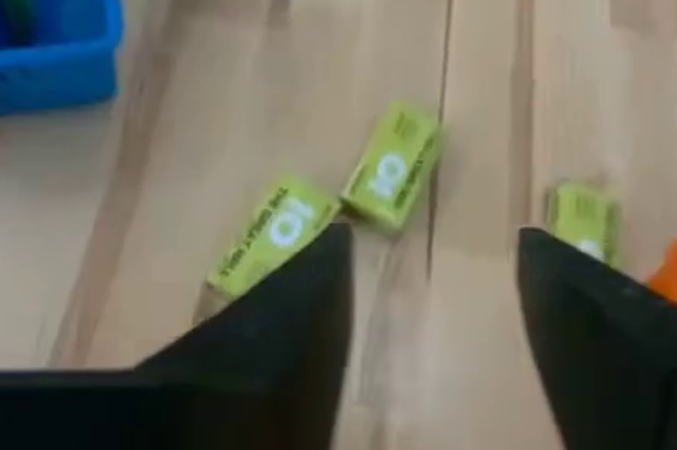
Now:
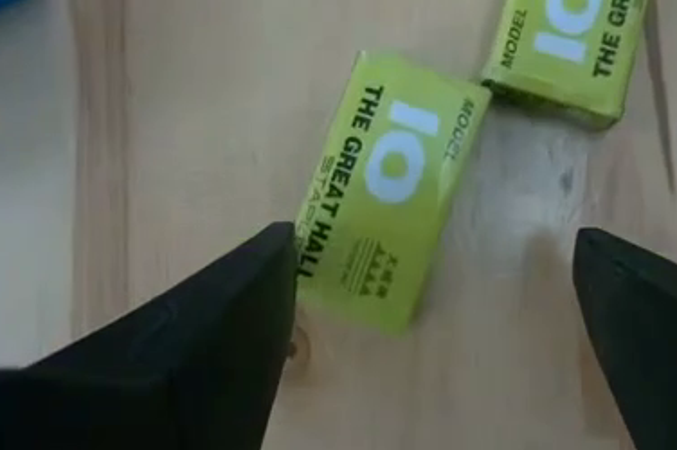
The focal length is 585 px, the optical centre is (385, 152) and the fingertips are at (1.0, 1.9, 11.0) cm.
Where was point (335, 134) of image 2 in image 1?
[258, 207]
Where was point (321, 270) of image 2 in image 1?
[234, 271]
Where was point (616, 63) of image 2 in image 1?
[405, 204]
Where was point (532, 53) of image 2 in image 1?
[366, 189]
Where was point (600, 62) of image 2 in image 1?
[397, 201]
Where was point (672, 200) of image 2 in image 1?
[428, 285]
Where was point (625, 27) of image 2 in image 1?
[413, 188]
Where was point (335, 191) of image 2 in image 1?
[252, 235]
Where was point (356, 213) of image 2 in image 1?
[260, 248]
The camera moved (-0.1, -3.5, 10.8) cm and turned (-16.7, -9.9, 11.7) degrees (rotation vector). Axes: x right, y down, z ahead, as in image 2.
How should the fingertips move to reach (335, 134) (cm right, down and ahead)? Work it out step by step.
Same point in image 1: (258, 207)
Lens distortion: small
Corrected for the turn = (258, 207) rotated by (16.7, 9.9, -11.7) degrees = (356, 51)
Parallax in y = 51 - 134 = -83 px
Pixels from centre = 51 - 152 = -101 px
Depth = (focal length * move down - pixels from centre * move ahead) / parallax = (585 * (-3.5) - (-101) * 10.8) / (-83) = (-2047.5 - (-1090.8)) / (-83) = -956.7 / (-83) = 11.5 cm
Right of the camera = (x - centre x) * depth / focal length = (335 - 385) * 11.5 / 585 = -1.0 cm
Down from the camera = (y - centre y) * depth / focal length = (134 - 152) * 11.5 / 585 = -0.4 cm
Offset = (right, down, depth) - fingertips = (-1.0, -0.4, 11.5) - (1.0, 1.9, 11.0) = (-2.0, -2.3, 0.5) cm
Between the fingers? no
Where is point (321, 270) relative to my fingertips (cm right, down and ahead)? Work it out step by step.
Same point in image 1: (234, 271)
Lens distortion: small
Corrected for the turn = (234, 271) rotated by (16.7, 9.9, -11.7) degrees = (349, 115)
Parallax in y = 115 - 270 = -155 px
Pixels from centre = 115 - 152 = -37 px
Depth = (focal length * move down - pixels from centre * move ahead) / parallax = (585 * (-3.5) - (-37) * 10.8) / (-155) = (-2047.5 - (-399.6)) / (-155) = -1647.9 / (-155) = 10.6 cm
Right of the camera = (x - centre x) * depth / focal length = (321 - 385) * 10.6 / 585 = -1.2 cm
Down from the camera = (y - centre y) * depth / focal length = (270 - 152) * 10.6 / 585 = 2.1 cm
Offset = (right, down, depth) - fingertips = (-1.2, 2.1, 10.6) - (1.0, 1.9, 11.0) = (-2.2, 0.2, -0.4) cm
Between the fingers? maybe
